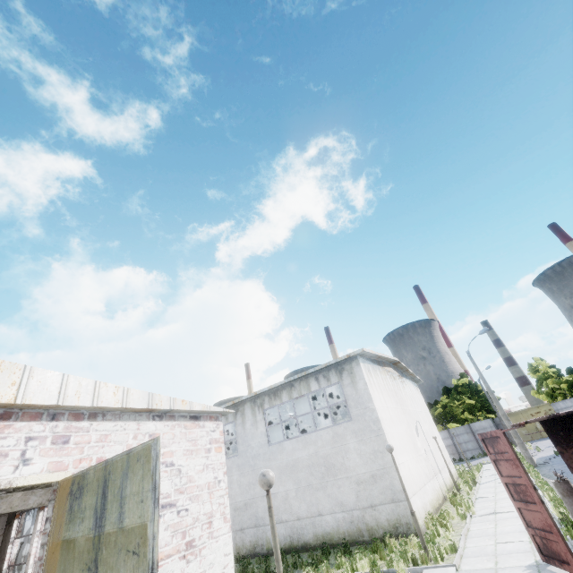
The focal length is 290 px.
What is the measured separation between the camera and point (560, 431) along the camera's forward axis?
816 cm

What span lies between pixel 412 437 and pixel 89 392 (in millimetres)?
18642

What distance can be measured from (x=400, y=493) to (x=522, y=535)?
14.3 ft

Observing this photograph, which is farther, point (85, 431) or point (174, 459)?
point (174, 459)

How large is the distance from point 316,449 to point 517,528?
27.8 feet

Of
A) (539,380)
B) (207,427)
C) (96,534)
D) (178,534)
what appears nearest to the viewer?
(96,534)

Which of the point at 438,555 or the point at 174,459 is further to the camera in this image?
the point at 438,555

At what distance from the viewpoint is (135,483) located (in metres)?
3.17

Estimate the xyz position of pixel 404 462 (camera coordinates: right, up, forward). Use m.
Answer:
(5.91, -8.83, 14.38)

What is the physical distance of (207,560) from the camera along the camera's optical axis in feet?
18.5

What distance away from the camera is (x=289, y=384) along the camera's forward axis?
17812 millimetres

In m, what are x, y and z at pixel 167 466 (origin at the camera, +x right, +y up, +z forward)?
(-2.42, -3.67, 5.85)

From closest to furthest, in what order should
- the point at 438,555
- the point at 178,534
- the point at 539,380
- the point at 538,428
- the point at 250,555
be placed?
the point at 178,534 → the point at 438,555 → the point at 250,555 → the point at 538,428 → the point at 539,380

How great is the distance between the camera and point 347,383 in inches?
624

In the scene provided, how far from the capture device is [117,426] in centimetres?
542

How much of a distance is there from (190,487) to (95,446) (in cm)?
221

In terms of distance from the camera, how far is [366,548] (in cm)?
1184

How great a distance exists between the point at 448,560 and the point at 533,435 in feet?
148

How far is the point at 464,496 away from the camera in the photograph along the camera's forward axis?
16422 mm

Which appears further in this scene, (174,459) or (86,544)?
(174,459)

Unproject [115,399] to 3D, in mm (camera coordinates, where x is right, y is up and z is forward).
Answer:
(-3207, -2119, 5359)

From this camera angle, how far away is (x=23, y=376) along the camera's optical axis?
14.5 feet

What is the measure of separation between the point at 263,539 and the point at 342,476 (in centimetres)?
579
